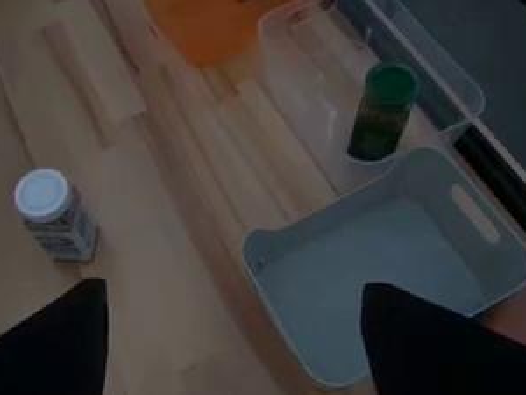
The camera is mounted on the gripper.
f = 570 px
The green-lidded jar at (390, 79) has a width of 4.1 centimetres.
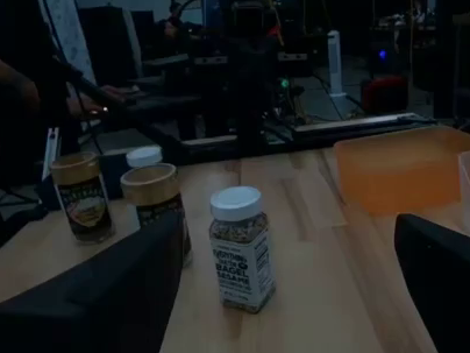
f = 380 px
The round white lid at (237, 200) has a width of 4.3 centimetres.
